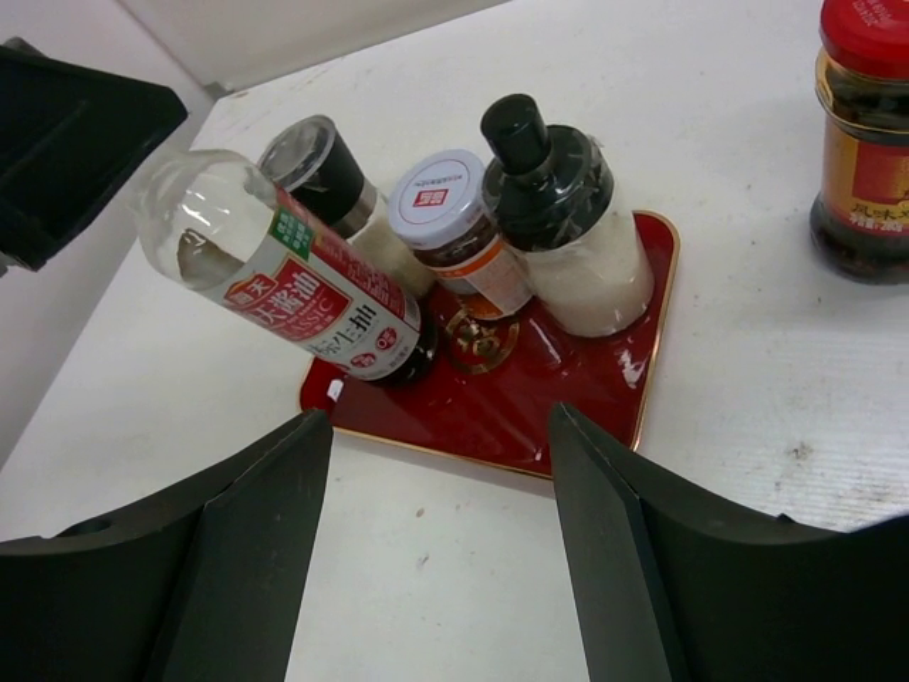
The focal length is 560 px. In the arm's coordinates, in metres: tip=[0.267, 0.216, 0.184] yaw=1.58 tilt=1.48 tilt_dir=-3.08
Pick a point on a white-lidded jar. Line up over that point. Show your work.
White-lidded jar: at (436, 192)
Spot straight below the gripper: (609, 552)
Error right in the picture ≈ -0.036 m
Error up in the picture ≈ 0.170 m
Picture right, in the arm's axes = (cos(yaw), sin(yaw)) = (cos(1.58), sin(1.58)) = (-0.009, 1.000)
Picture up, in the arm's axes = (-sin(yaw), cos(yaw)) = (-1.000, -0.009)
Move = error right × picture right + error up × picture up = -0.036 × (-0.009, 1.000) + 0.170 × (-1.000, -0.009) = (-0.170, -0.038) m
New position = tip + move = (0.267, 0.216) + (-0.170, -0.038) = (0.097, 0.178) m
Distance to move = √((-0.170)² + (-0.038)²) = 0.174 m
Lined up before moving (within 0.02 m)? 0.174 ≥ 0.02, so no
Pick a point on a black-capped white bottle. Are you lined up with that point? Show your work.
Black-capped white bottle: at (547, 186)
Spot straight below the gripper: (609, 552)
Error right in the picture ≈ 0.027 m (as if seen from straight overhead; perspective puts the point's pixel left of the landing spot)
Error up in the picture ≈ 0.124 m
Picture right, in the arm's axes = (cos(yaw), sin(yaw)) = (cos(1.58), sin(1.58)) = (-0.009, 1.000)
Picture up, in the arm's axes = (-sin(yaw), cos(yaw)) = (-1.000, -0.009)
Move = error right × picture right + error up × picture up = 0.027 × (-0.009, 1.000) + 0.124 × (-1.000, -0.009) = (-0.124, 0.026) m
New position = tip + move = (0.267, 0.216) + (-0.124, 0.026) = (0.143, 0.242) m
Distance to move = √((-0.124)² + 0.026²) = 0.127 m
Lined up (within 0.02 m)? 0.127 ≥ 0.02, so no
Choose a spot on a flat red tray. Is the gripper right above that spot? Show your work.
Flat red tray: at (568, 385)
Spot straight below the gripper: (609, 552)
Error right in the picture ≈ -0.006 m
Error up in the picture ≈ 0.092 m
Picture right, in the arm's axes = (cos(yaw), sin(yaw)) = (cos(1.58), sin(1.58)) = (-0.009, 1.000)
Picture up, in the arm's axes = (-sin(yaw), cos(yaw)) = (-1.000, -0.009)
Move = error right × picture right + error up × picture up = -0.006 × (-0.009, 1.000) + 0.092 × (-1.000, -0.009) = (-0.092, -0.007) m
New position = tip + move = (0.267, 0.216) + (-0.092, -0.007) = (0.175, 0.209) m
Distance to move = √((-0.092)² + (-0.007)²) = 0.092 m
Lined up (within 0.02 m)? 0.092 ≥ 0.02, so no
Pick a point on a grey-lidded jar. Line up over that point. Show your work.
Grey-lidded jar: at (316, 158)
Spot straight below the gripper: (609, 552)
Error right in the picture ≈ -0.091 m
Error up in the picture ≈ 0.191 m
Picture right, in the arm's axes = (cos(yaw), sin(yaw)) = (cos(1.58), sin(1.58)) = (-0.009, 1.000)
Picture up, in the arm's axes = (-sin(yaw), cos(yaw)) = (-1.000, -0.009)
Move = error right × picture right + error up × picture up = -0.091 × (-0.009, 1.000) + 0.191 × (-1.000, -0.009) = (-0.190, -0.093) m
New position = tip + move = (0.267, 0.216) + (-0.190, -0.093) = (0.077, 0.123) m
Distance to move = √((-0.190)² + (-0.093)²) = 0.212 m
Lined up before moving (within 0.02 m)? 0.212 ≥ 0.02, so no
